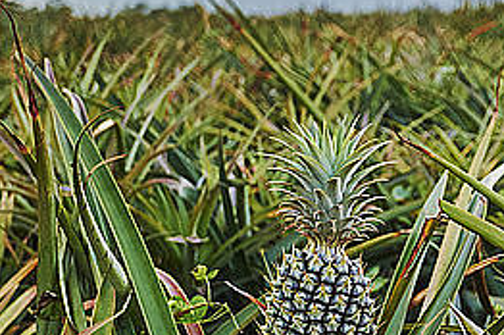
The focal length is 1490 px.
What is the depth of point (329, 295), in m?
1.399
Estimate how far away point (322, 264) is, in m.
1.406
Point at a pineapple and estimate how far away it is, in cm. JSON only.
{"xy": [324, 272], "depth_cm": 140.1}
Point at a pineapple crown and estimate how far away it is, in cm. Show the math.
Location: (327, 181)
Edges: (314, 120), (339, 243)
Span in pixels = √((339 − 314)² + (243 − 120)²) = 126 px
Physical span ≈ 12.3 cm
Depth = focal length × physical span ÷ span in pixels = 1490 × 12.3 ÷ 126 = 145.5 cm
